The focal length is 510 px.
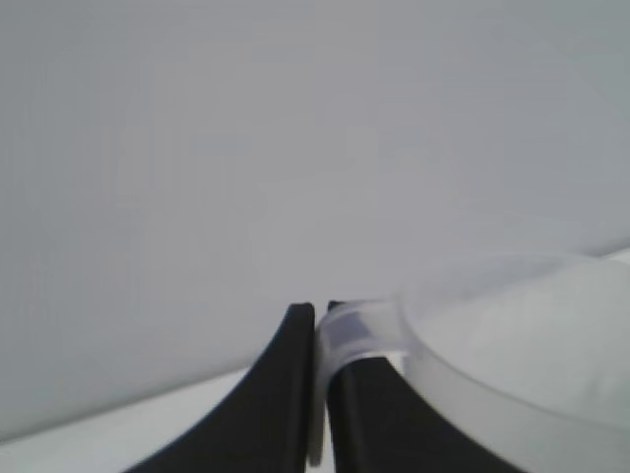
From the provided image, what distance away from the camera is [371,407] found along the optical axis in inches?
3.05

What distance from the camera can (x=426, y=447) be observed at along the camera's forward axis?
0.217 ft

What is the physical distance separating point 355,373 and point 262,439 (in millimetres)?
24

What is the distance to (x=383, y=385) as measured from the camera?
8.4cm

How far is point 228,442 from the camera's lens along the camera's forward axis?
2.63 inches

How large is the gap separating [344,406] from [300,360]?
0.015 metres

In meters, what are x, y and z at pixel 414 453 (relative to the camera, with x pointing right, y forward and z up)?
(0.012, 0.065, -0.029)

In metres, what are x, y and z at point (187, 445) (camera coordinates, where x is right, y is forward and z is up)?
(-0.017, 0.066, -0.029)

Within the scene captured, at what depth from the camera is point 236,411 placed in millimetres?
76

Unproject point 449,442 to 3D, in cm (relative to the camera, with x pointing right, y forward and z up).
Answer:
(1.7, 6.8, -2.9)

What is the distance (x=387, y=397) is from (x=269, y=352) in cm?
2.5

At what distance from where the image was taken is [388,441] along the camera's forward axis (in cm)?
6.8

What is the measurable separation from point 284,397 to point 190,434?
0.053 ft

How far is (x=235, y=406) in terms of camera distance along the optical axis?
78 mm

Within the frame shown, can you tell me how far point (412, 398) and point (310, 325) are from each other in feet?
0.102

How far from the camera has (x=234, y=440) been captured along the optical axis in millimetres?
68

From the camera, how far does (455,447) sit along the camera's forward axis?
66 millimetres
